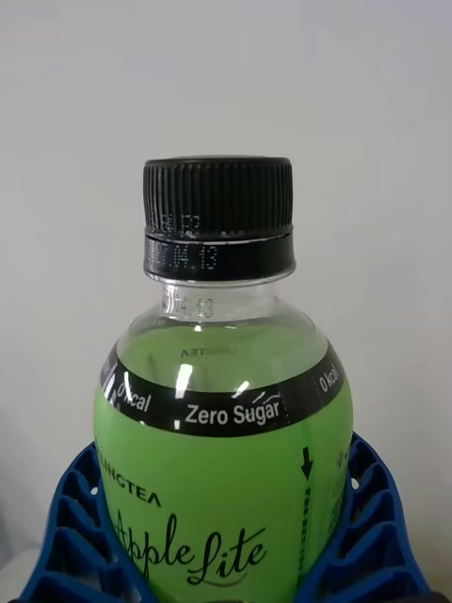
<question>How much distance separates the camera from the point at (x=102, y=57), in mm? Roughly is fine.</question>
<answer>Maybe 293 mm.</answer>
<question>Please compute the straight-line distance between the point at (x=281, y=45) and the point at (x=345, y=298). (Unit: mm) Roughly is fine.</question>
<answer>About 173 mm apart.</answer>
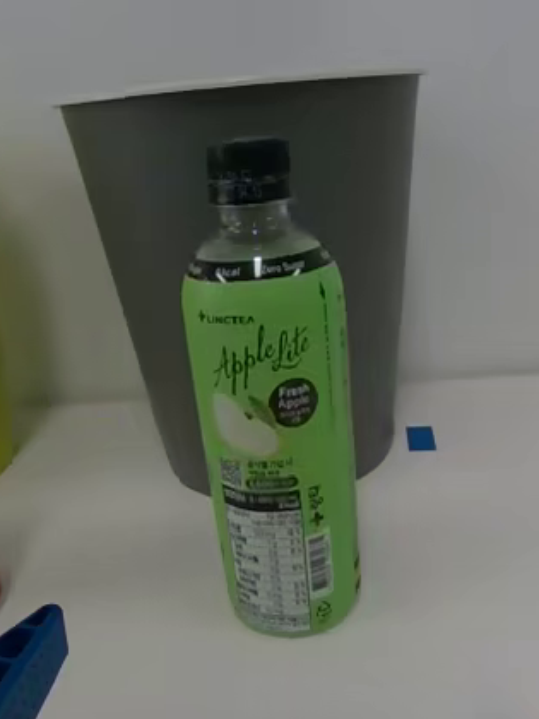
<question>How much distance separates the camera from the gray bin @ (x=351, y=199), in mm? Roughly is fine.</question>
<answer>Maybe 340 mm.</answer>
<question>Please compute the straight-line distance between the gray bin @ (x=351, y=199) and the bottle @ (x=269, y=416). (Unit: mm) Roughly is fine.</question>
<answer>About 141 mm apart.</answer>
